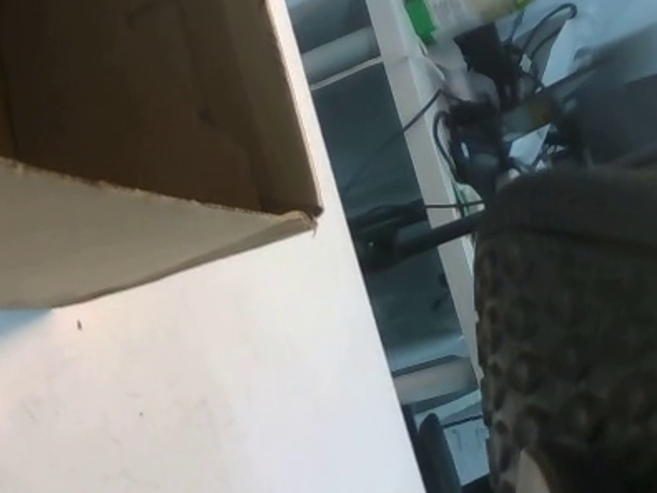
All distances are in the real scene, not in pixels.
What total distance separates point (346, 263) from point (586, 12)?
102.5cm

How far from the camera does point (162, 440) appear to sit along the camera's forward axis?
18.21 inches

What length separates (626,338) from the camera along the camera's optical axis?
0.384 ft

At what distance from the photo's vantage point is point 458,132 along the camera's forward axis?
138.4 cm

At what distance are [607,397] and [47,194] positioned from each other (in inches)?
6.04

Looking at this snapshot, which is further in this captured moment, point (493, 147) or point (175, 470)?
point (493, 147)

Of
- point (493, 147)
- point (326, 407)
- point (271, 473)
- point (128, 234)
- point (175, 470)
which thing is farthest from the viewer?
point (493, 147)

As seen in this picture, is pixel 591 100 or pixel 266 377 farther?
pixel 591 100

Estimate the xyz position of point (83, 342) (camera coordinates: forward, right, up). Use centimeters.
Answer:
(43.0, -10.5, -4.1)

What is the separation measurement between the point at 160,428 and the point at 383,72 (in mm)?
906

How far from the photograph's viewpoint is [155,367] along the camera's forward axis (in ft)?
1.566

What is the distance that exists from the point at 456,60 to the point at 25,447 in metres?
1.173

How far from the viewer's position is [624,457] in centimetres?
11.6

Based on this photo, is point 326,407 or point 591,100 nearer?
point 326,407

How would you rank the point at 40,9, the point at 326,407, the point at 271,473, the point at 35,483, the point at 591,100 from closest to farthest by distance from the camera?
the point at 35,483 → the point at 40,9 → the point at 271,473 → the point at 326,407 → the point at 591,100

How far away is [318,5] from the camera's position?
1.332 meters

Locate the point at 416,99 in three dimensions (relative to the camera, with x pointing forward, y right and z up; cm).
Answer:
(127.7, 10.9, 18.2)

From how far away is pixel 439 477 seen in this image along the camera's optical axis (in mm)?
1214

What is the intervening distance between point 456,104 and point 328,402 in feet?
2.679

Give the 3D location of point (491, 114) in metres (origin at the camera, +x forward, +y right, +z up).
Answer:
(1.493, 0.235, 0.190)

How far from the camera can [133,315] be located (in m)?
0.475

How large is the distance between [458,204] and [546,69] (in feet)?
1.642

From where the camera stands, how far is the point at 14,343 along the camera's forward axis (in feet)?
1.270
